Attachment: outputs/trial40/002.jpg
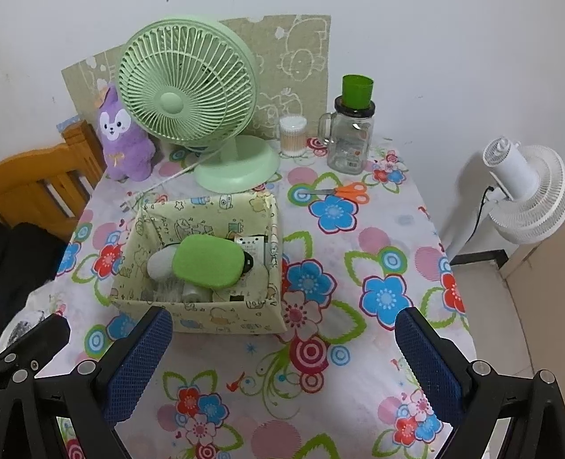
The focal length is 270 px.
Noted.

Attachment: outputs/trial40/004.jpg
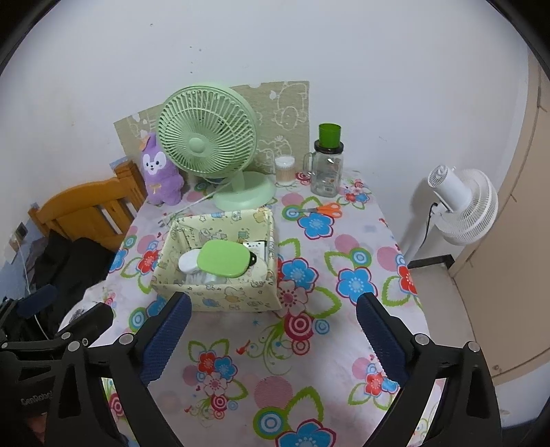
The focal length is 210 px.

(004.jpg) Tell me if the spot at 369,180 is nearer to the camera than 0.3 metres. nope
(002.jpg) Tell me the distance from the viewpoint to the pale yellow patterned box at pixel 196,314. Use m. 0.262 metres, roughly.
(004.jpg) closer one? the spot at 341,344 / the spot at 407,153 The spot at 341,344 is nearer.
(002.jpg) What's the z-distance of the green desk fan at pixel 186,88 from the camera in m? Roughly 0.289 metres.
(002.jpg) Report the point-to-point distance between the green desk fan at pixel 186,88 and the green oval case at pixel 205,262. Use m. Around 0.218 metres.
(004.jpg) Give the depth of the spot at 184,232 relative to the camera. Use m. About 0.401 metres from the camera.
